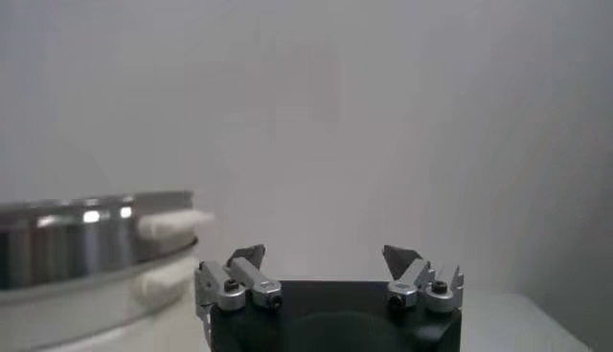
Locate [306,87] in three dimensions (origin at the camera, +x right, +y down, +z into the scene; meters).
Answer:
(-0.008, -0.180, 0.628)

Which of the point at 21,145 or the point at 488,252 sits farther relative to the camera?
the point at 21,145

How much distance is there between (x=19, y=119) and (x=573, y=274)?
126.2 cm

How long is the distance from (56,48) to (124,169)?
1.146 ft

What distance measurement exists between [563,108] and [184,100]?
0.731m

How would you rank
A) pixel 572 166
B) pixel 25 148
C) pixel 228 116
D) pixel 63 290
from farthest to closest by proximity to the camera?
pixel 25 148, pixel 228 116, pixel 572 166, pixel 63 290

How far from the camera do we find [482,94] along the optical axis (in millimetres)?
555

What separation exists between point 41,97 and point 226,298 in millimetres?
933

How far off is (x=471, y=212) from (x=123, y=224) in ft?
1.790

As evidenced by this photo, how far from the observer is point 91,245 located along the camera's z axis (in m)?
0.303

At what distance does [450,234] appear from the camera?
57.6 centimetres

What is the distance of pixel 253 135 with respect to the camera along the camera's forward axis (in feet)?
2.165

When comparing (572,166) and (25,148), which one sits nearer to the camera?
(572,166)

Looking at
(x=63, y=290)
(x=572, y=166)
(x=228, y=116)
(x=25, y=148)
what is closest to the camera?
(x=63, y=290)

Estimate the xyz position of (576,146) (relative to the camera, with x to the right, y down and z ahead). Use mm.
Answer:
(453, -52, 529)

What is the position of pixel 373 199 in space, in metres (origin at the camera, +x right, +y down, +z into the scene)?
(0.121, 0.042, 0.604)

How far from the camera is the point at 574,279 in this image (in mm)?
538

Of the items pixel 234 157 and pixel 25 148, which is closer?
pixel 234 157

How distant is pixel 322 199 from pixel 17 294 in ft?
1.494

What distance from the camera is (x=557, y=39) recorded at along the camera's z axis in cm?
52.6

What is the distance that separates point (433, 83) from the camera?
22.52 inches

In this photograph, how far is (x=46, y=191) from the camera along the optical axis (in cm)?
78.0

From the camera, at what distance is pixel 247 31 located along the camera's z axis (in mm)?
660
